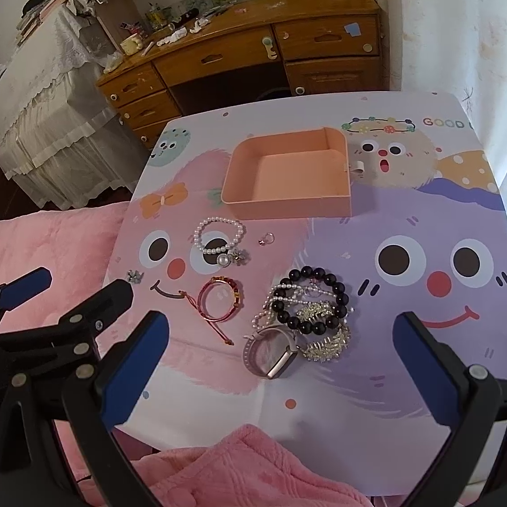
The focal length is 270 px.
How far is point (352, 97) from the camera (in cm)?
47.6
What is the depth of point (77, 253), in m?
0.655
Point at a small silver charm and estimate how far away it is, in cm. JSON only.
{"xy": [134, 276], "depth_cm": 40.5}
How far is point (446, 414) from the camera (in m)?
0.061
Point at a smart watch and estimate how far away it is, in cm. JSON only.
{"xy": [271, 351], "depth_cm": 30.4}
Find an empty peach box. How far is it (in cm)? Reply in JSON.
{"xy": [289, 177], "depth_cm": 41.4}
